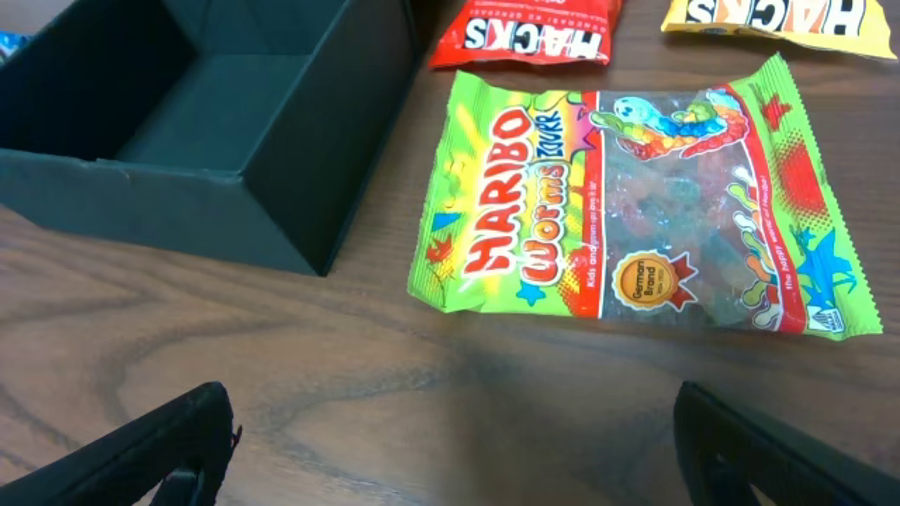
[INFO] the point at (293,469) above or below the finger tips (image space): below
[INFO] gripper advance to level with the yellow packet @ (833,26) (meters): 0.21
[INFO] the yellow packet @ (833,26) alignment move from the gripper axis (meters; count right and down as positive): [0.21, -0.08]
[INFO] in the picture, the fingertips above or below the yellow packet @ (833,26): below
